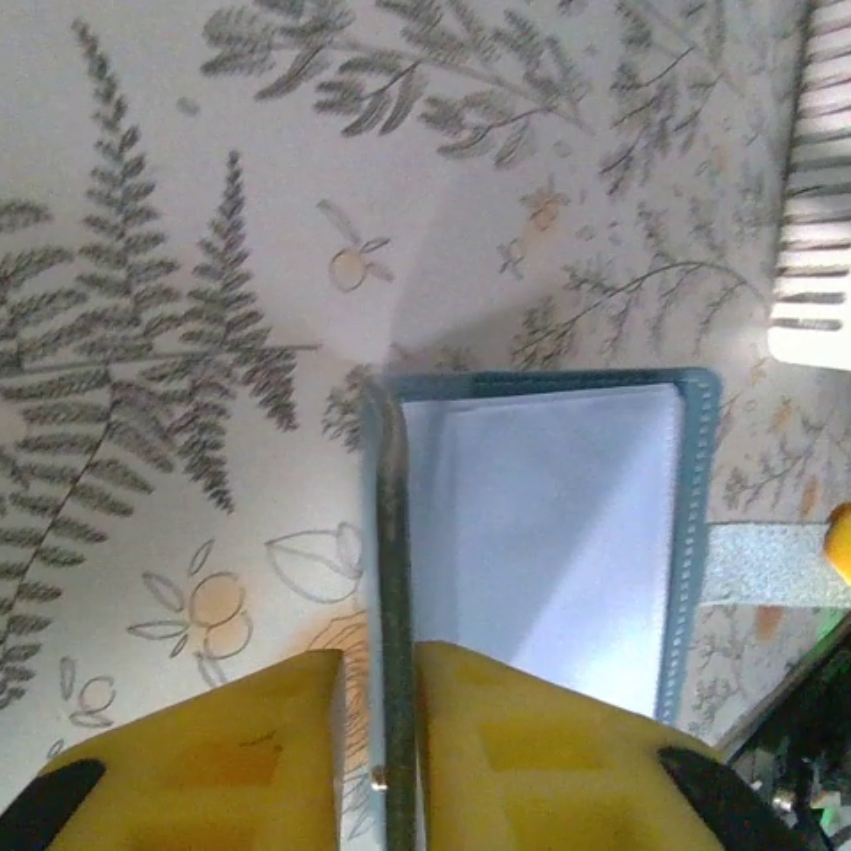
Query: How much further along its pointing direction must the tool tip go to reach the level of the white rack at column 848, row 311, in meters?
Result: 0.169 m
Query: How far do I need to slide sideways to line up with the white rack, in meters?
Result: 0.169 m right
